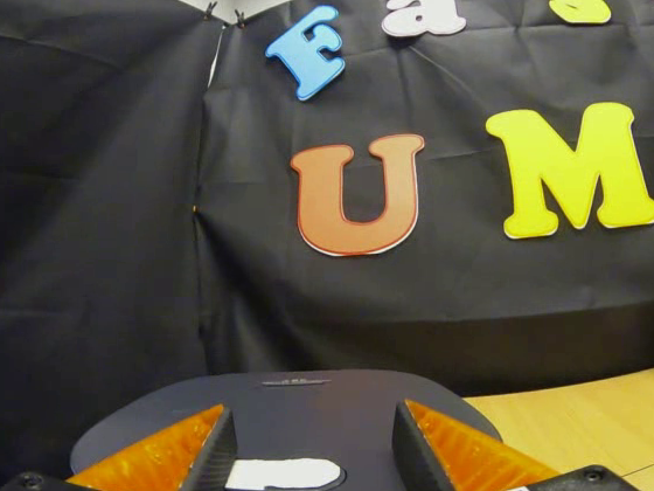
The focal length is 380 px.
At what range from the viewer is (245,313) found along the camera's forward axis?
834mm

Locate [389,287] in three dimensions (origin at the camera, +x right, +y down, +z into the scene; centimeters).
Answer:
(11.8, 8.8, 68.7)

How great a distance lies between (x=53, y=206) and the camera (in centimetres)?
67.3

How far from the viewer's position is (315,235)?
765 millimetres

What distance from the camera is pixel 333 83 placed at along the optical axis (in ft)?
2.72

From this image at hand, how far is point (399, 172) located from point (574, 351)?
51.9 cm

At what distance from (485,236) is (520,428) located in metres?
0.38

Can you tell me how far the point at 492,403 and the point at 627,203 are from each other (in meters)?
0.47

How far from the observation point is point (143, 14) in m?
0.78

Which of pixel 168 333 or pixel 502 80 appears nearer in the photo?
pixel 502 80

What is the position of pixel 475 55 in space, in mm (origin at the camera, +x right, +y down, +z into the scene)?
(323, -466, 657)

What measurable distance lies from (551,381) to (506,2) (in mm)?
941

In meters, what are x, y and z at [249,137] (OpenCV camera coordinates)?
(-0.198, -0.315, 0.901)

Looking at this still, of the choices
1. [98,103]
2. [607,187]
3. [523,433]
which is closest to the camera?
[523,433]

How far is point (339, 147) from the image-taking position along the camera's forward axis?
30.98 inches

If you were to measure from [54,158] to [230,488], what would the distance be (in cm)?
87.8

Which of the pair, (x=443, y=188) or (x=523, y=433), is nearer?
(x=523, y=433)

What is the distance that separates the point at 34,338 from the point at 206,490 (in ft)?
2.67

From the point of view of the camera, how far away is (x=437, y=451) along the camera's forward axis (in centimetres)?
10.2

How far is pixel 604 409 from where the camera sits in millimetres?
401

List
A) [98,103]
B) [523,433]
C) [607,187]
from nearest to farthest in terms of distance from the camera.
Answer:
[523,433]
[607,187]
[98,103]

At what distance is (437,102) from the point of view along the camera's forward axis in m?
0.70

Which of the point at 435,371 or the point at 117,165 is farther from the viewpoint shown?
the point at 117,165
